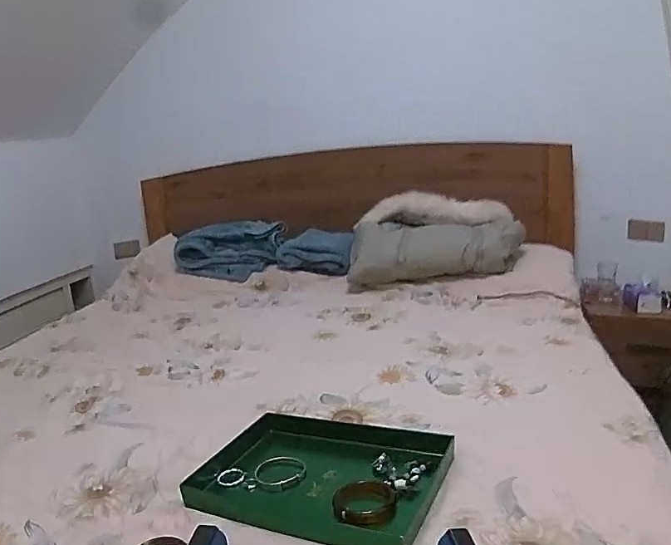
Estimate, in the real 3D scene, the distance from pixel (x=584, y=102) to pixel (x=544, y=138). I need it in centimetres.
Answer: 23.7
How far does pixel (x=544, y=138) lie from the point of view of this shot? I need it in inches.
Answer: 74.0
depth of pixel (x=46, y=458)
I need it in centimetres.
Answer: 72.4
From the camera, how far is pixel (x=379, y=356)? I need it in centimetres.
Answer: 105.3
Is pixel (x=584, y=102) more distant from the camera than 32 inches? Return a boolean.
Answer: True
